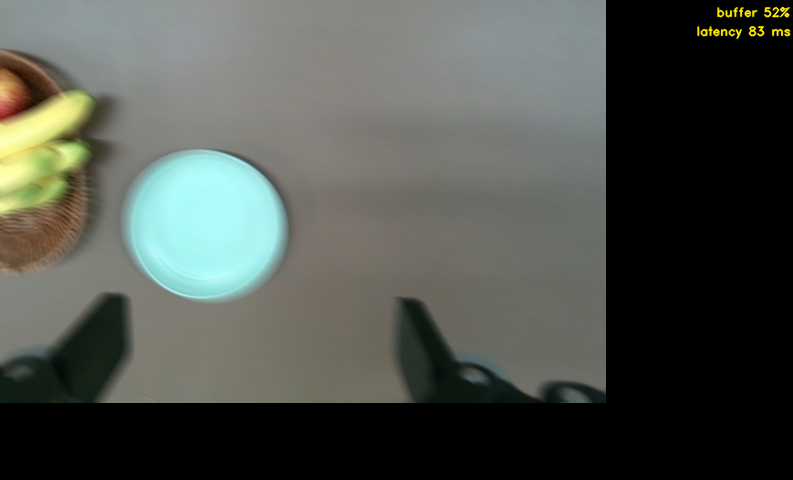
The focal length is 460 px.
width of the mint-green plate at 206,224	20.3 cm
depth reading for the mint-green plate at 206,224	60.0 cm
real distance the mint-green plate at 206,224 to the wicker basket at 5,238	26.4 cm
